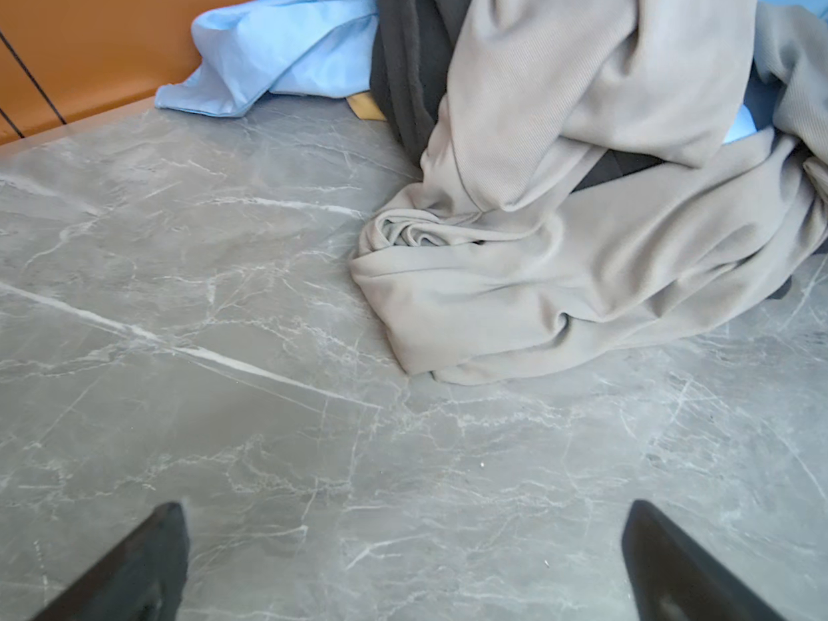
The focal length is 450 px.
Query: Which way do you shift the gripper sideways to widen the gap between it and the cloth near <291, 42>?
Result: right
Query: The cloth near <291, 42> doesn't move. Which direction in the frame, up or down, does the light grey garment near <513, 275> have to travel to reach it?
Result: up
Query: To reach the cloth near <291, 42>, does the light grey garment near <513, 275> need to go left or right, judging by the image?
Result: left
Query: Will the fingertips go beyond the light grey garment near <513, 275> if the gripper is pushed forward 9 cm? True or false?
Result: false
